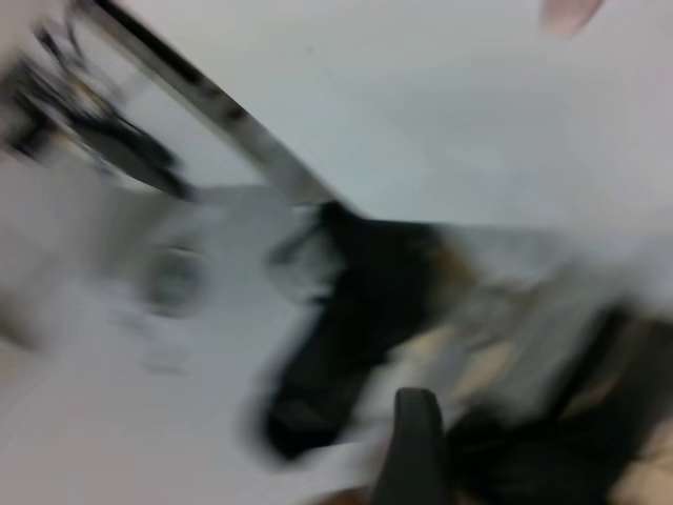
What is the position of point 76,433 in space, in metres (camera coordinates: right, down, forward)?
(-0.738, 0.512, 1.873)

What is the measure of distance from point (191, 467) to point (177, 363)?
345 millimetres

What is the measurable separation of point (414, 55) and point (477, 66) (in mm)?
49

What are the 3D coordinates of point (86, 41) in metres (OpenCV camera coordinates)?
(-0.429, -0.381, 1.136)

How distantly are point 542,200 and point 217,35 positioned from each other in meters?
0.323

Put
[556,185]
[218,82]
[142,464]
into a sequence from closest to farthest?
[556,185] → [218,82] → [142,464]

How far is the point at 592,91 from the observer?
1.203ft

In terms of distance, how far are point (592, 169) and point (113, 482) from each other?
63.46 inches

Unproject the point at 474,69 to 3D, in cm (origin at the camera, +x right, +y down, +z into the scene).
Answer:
(9.2, -12.0, 41.2)

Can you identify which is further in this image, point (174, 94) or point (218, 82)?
point (174, 94)

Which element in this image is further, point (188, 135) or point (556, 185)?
point (188, 135)

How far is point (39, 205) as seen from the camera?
2.460m

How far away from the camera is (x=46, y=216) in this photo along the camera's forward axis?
245.4 cm

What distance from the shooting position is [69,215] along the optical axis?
2.447 metres

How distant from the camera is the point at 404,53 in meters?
0.442

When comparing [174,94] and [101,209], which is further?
[101,209]

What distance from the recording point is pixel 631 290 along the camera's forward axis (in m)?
0.537

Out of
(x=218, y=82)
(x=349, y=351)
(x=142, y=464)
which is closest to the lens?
(x=218, y=82)

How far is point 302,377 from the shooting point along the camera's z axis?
44.84 inches

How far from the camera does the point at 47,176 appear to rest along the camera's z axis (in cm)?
244.5

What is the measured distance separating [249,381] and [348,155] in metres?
1.180

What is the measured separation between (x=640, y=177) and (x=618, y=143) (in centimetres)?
3.1

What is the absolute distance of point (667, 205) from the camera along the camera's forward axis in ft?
1.357
